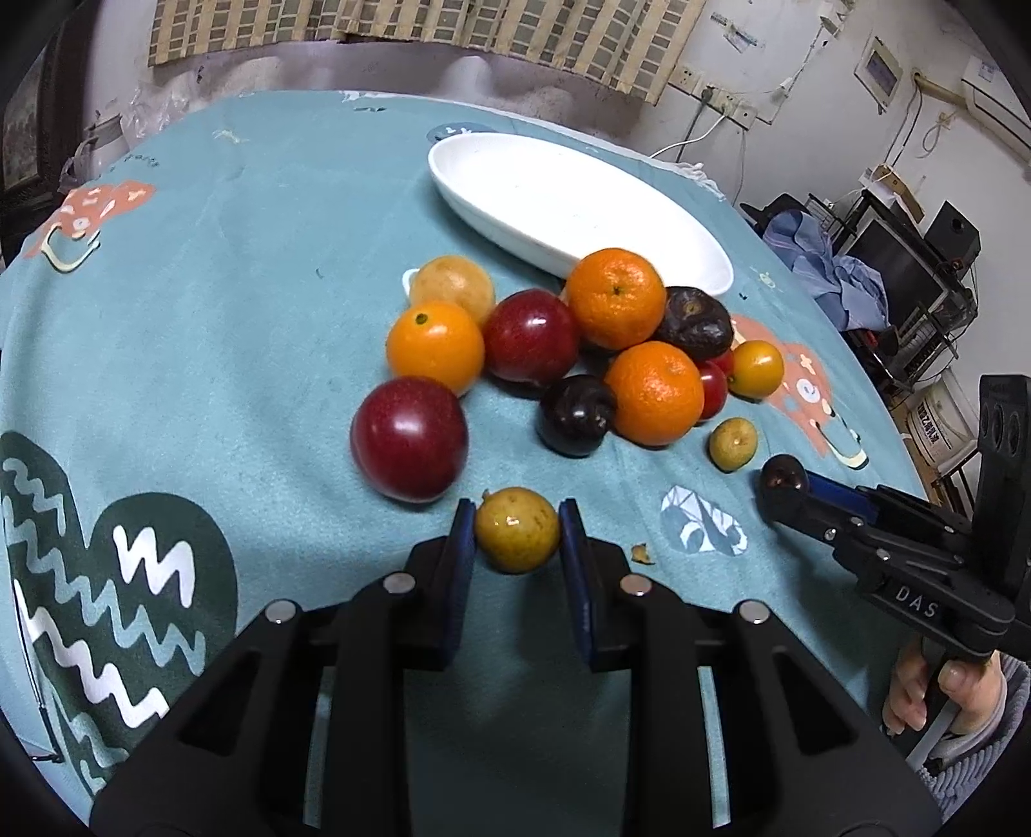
- If depth is the z coordinate along the optical axis, pointing away from the lens, is the depth of the small yellow fruit at column 517, row 524 higher than that of the large round orange at column 656, row 385?
A: yes
B: no
- B
- A gripper starting at the camera moves straight at a fixed speed. Which of the large round orange at column 656, row 385 or the small yellow fruit at column 517, row 524 takes more time to reach?
A: the large round orange
B: the small yellow fruit
- A
- Ranking the objects by how close they appear to the image's bottom edge, closest first, does the small yellow fruit at column 517, row 524 rank above the large round orange at column 656, row 385?
A: no
B: yes
- B
